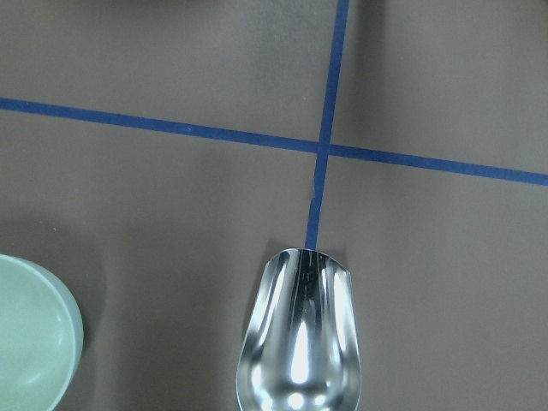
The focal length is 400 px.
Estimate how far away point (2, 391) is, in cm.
32.9
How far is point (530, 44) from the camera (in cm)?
36.1
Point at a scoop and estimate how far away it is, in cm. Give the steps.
Position in the image: (300, 359)
Edges: (247, 329), (355, 329)
Apparent size = 355 − 247 = 108 px
Real size ≈ 9.0 cm
Depth = focal length × real size ÷ apparent size = 400 × 9.0 ÷ 108 = 33.3 cm
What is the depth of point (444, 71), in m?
0.357
